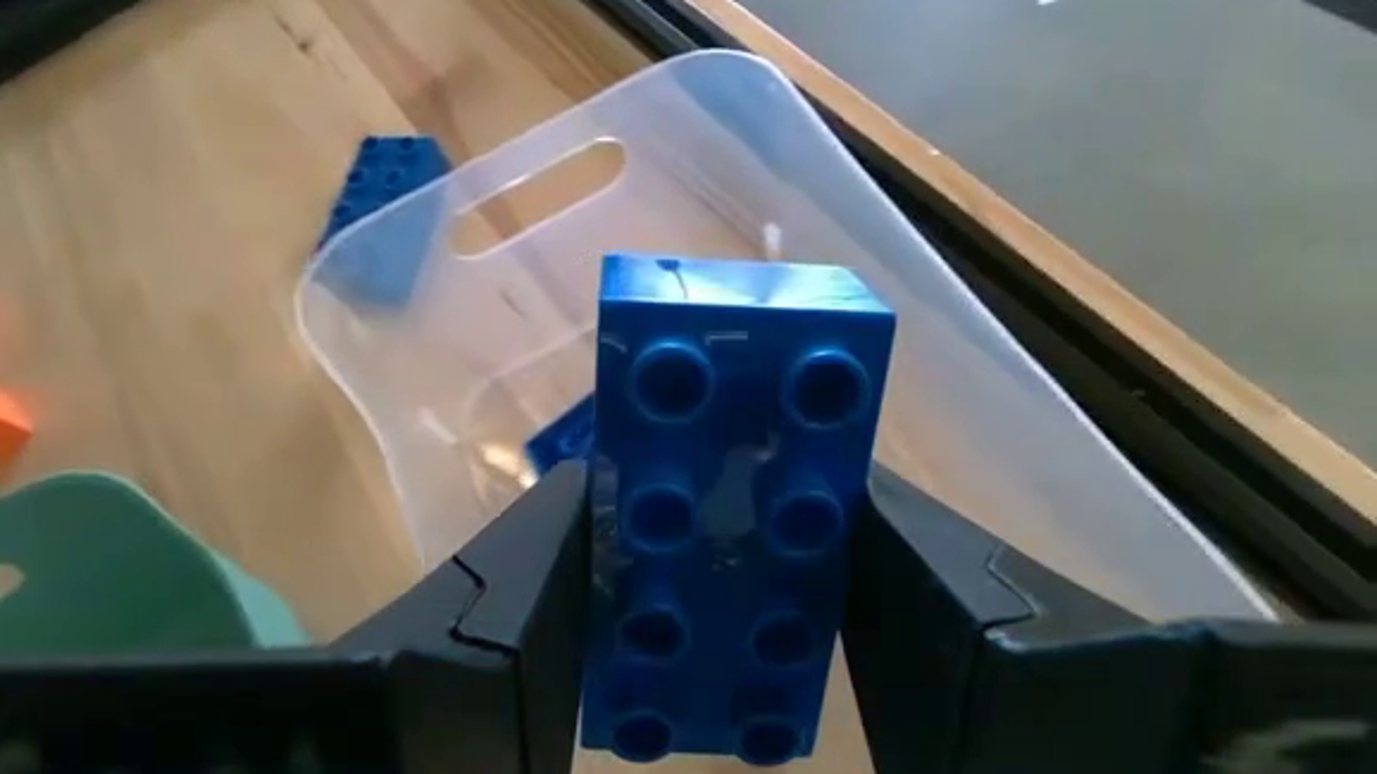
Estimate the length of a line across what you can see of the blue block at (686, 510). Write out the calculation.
True size ~ 2.9 cm
Endpoints: (595, 506), (852, 520)
Size in pixels = sqrt((852 - 595)**2 + (520 - 506)**2) = 257 px
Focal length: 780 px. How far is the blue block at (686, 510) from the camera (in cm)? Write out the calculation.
Depth = focal length * true size / size in pixels = 780 * 2.9 / 257 = 8.8 cm
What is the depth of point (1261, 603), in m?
0.19
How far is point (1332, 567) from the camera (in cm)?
18.7
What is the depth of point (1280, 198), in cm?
115.6
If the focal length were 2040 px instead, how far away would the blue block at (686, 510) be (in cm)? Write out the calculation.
Depth = focal length * true size / size in pixels = 2040 * 2.9 / 257 = 23.0 cm
